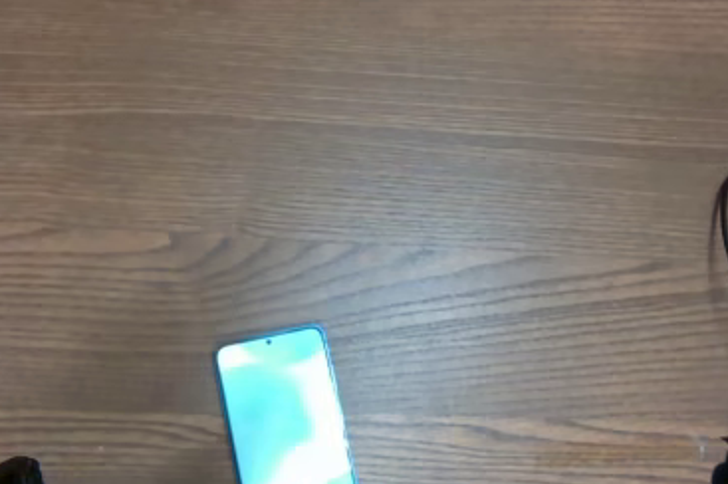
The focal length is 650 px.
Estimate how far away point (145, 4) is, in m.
0.478
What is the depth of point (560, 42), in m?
0.519
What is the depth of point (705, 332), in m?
0.491
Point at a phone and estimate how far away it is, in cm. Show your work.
Pixel: (276, 383)
Opposite edges: (236, 465), (346, 442)
Size in pixels = √((346 - 236)² + (465 - 442)²) = 112 px
True size ≈ 7.4 cm
Distance = focal length · true size / size in pixels = 650 · 7.4 / 112 = 42.9 cm
